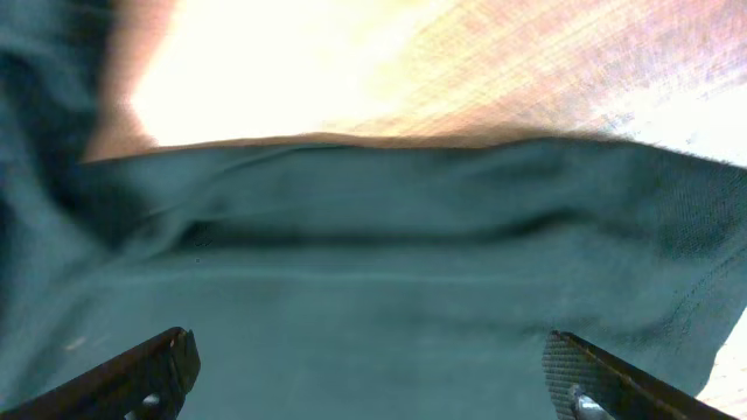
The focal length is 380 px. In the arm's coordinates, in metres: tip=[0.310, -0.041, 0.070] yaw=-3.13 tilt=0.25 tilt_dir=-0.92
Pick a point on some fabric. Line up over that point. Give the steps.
Fabric: pixel (371, 273)
Spot straight below the gripper: (398, 245)
Gap right in the picture ≈ -0.012 m
Gap up in the picture ≈ -0.015 m
Picture right, in the arm's axes = (cos(yaw), sin(yaw)) = (cos(-3.13), sin(-3.13)) = (-1.000, -0.012)
Picture up, in the arm's axes = (-sin(yaw), cos(yaw)) = (0.012, -1.000)
Move = gap right × picture right + gap up × picture up = -0.012 × (-1.000, -0.012) + (-0.015) × (0.012, -1.000) = (0.012, 0.015) m
Goal = tip + move = (0.310, -0.041) + (0.012, 0.015) = (0.322, -0.026) m
Distance to move = √(0.012² + 0.015²) = 0.019 m
Lined up already (within 0.02 m)? 0.019 < 0.02, so yes
